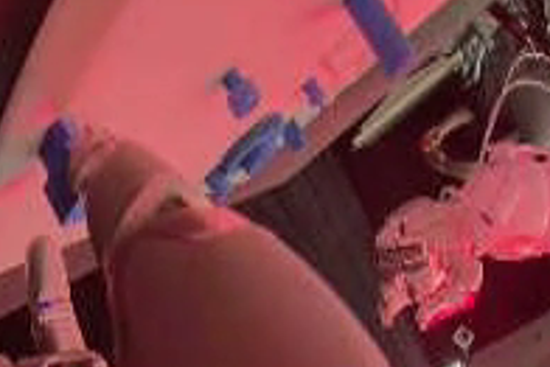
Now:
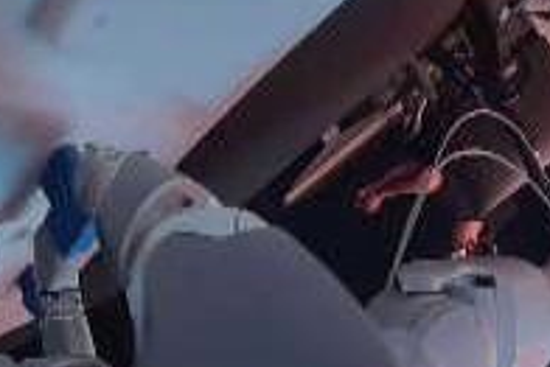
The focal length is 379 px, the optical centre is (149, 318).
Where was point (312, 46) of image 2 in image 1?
[439, 9]
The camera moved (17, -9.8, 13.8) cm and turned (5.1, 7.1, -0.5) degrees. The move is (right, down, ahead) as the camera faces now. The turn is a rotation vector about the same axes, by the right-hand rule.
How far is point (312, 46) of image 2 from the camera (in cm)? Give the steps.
Match in image 1: (439, 9)
Lens distortion: too large to triangulate
Estimated depth ~ 20.1 cm
